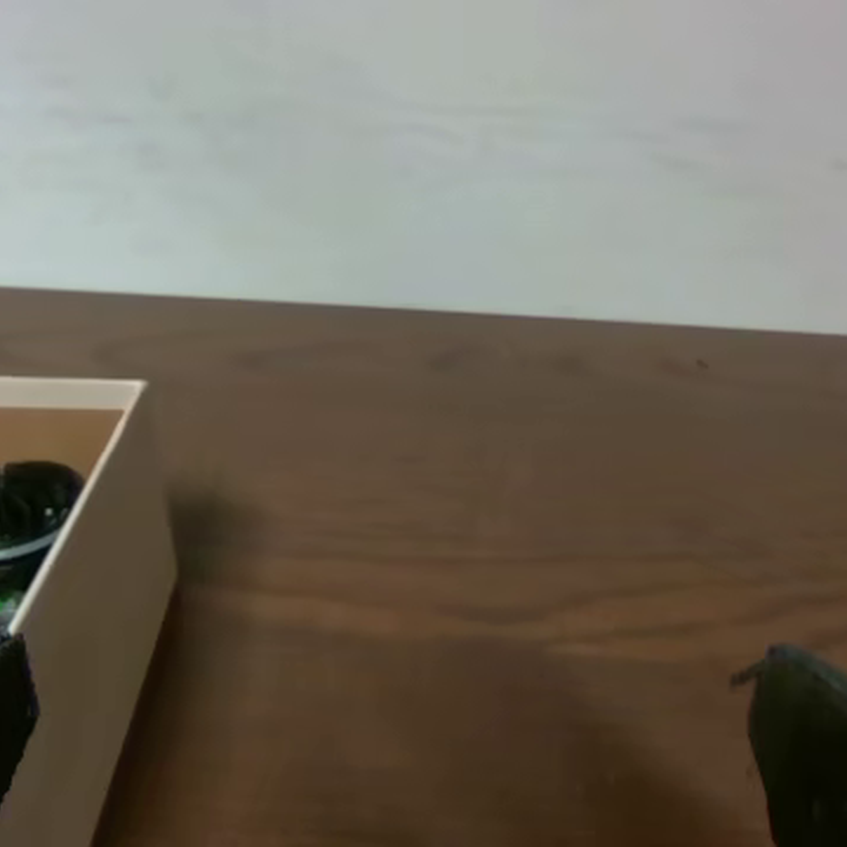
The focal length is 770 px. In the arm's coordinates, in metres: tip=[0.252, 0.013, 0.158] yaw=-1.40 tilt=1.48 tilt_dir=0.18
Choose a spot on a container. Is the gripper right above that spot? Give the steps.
Container: at (95, 587)
Where the gripper would land: below the picture
Offset right in the picture ≈ -0.095 m
Offset up in the picture ≈ 0.120 m
Picture right, in the arm's axes = (cos(yaw), sin(yaw)) = (cos(-1.40), sin(-1.40)) = (0.170, -0.985)
Picture up, in the arm's axes = (-sin(yaw), cos(yaw)) = (0.985, 0.170)
Move = offset right * picture right + offset up * picture up = -0.095 * (0.170, -0.985) + 0.120 * (0.985, 0.170) = (0.102, 0.114) m
Goal = tip + move = (0.252, 0.013) + (0.102, 0.114) = (0.354, 0.127) m
Distance to move = sqrt(0.102^2 + 0.114^2) = 0.153 m
Lined up (within 0.02 m)? 0.153 >= 0.02, so no
